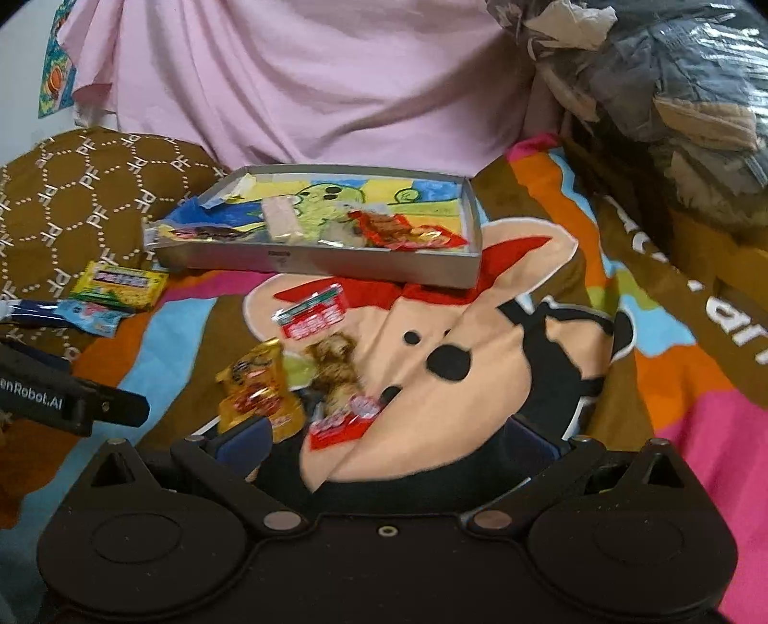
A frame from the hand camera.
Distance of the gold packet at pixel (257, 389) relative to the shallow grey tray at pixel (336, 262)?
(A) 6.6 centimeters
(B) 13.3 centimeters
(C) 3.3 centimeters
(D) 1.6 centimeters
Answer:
B
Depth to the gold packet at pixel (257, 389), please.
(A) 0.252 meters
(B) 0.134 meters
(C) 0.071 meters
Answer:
A
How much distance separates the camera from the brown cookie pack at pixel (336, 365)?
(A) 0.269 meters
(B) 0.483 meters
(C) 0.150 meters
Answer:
A
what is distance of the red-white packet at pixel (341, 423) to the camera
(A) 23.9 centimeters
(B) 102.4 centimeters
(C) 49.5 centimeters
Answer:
A
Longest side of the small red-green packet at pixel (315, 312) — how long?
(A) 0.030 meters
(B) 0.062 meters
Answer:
B
